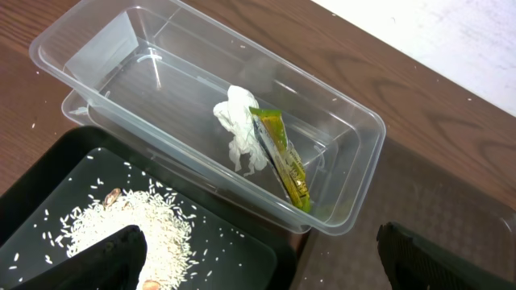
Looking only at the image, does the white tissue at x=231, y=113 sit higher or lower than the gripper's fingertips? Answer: In the image, the white tissue at x=231, y=113 appears higher than the gripper's fingertips.
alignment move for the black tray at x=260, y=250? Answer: Translate 0.2 cm right and 16.7 cm down.
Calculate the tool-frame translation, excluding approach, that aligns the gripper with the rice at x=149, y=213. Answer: Move the gripper 12.1 cm left and 12.2 cm down.
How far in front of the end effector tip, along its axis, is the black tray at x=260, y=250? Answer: Roughly 14.4 cm.
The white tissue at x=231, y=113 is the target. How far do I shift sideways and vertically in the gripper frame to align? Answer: You'd move 3.3 cm left and 3.0 cm down.
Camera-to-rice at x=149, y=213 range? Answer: 28.7 cm or so.
